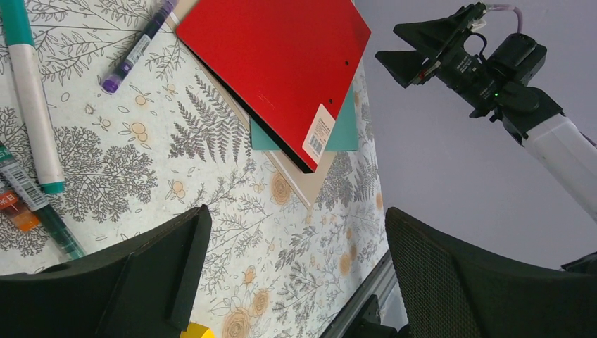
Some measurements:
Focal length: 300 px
remaining stroke from the jaw tips to the teal folder at (x=343, y=142) - 27.9 cm
end effector to the blue marker at (x=17, y=29) axial - 10.2 cm
side offset from the fingertips to the teal folder at (x=343, y=142) - 7.3 cm to the right
the blue marker at (x=17, y=29) horizontal offset from tool tip - 16.9 cm to the left
